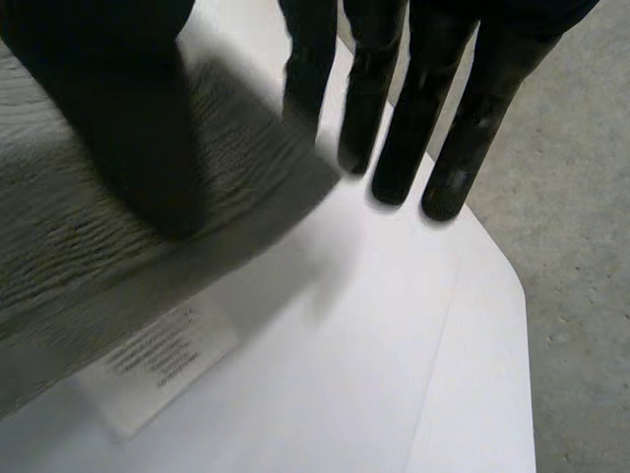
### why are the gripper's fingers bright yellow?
they're not, they're black

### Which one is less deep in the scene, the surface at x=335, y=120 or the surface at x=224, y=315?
surface at x=224, y=315

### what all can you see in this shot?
black fingers, grey cloth, printed tag, white surface, concrete-looking floor

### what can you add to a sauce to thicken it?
a cornstarch slurry

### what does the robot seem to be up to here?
handling a piece of fabric

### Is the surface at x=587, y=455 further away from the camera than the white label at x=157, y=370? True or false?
True.

